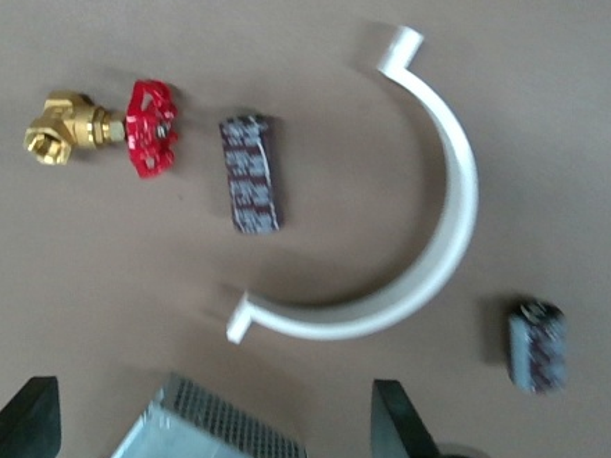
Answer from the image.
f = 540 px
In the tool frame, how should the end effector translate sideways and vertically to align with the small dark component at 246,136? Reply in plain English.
Move the gripper 0.9 cm right and 8.8 cm up.
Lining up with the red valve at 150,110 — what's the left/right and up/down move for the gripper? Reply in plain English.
3.9 cm left and 10.0 cm up, roughly.
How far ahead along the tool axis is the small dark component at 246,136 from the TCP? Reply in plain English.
About 12.5 cm along the axis.
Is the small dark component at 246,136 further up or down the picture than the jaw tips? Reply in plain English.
In the picture, the small dark component at 246,136 appears further up.
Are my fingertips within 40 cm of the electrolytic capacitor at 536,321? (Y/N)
Y
